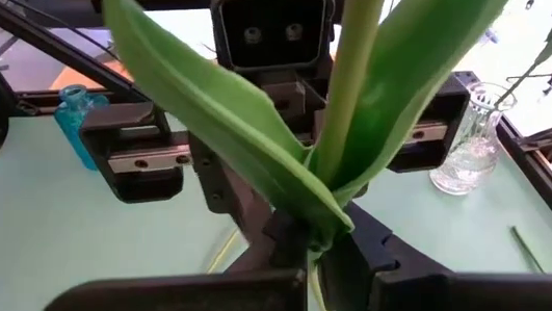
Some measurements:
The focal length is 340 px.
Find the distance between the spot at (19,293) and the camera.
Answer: Somewhere near 14 inches.
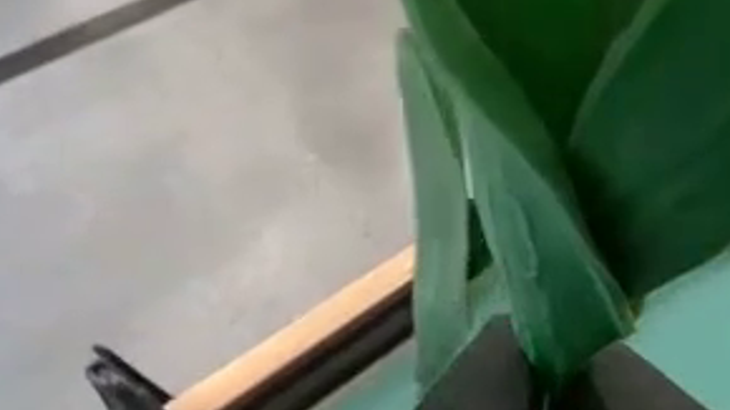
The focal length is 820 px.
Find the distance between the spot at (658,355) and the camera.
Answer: Somewhere near 17 inches.
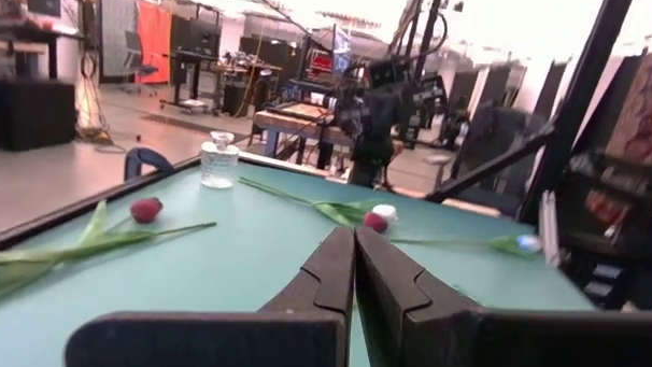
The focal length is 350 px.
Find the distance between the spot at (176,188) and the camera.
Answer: Somewhere near 24 inches.
